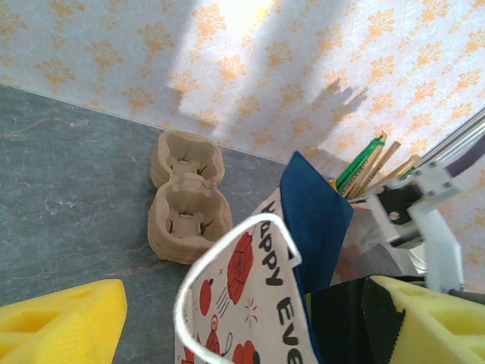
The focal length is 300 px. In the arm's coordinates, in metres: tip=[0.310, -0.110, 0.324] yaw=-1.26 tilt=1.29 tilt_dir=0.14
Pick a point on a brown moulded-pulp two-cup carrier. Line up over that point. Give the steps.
Brown moulded-pulp two-cup carrier: at (189, 214)
Going straight down, the gripper lands: below the picture
Error right in the picture ≈ 0.055 m
Error up in the picture ≈ 0.244 m
Picture right, in the arm's axes = (cos(yaw), sin(yaw)) = (cos(-1.26), sin(-1.26)) = (0.306, -0.952)
Picture up, in the arm's axes = (-sin(yaw), cos(yaw)) = (0.952, 0.306)
Move = error right × picture right + error up × picture up = 0.055 × (0.306, -0.952) + 0.244 × (0.952, 0.306) = (0.249, 0.022) m
Target = tip + move = (0.310, -0.110) + (0.249, 0.022) = (0.559, -0.088) m
Length of the move = √(0.249² + 0.022²) = 0.250 m
Lined up before the move (within 0.02 m)? 0.250 ≥ 0.02, so no
